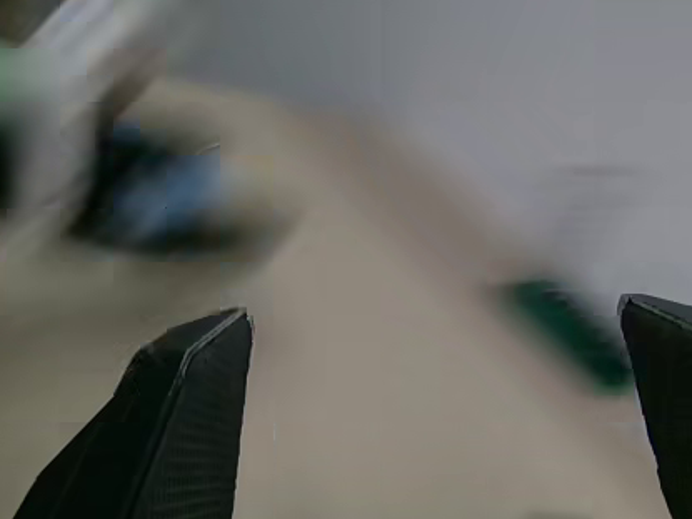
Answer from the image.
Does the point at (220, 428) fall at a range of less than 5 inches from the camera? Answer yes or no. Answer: yes
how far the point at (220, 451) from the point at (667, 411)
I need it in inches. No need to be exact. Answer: 2
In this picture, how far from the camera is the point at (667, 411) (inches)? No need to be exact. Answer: 3
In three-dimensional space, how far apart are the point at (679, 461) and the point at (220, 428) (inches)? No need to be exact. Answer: 2
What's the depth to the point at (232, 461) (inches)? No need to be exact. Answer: 4
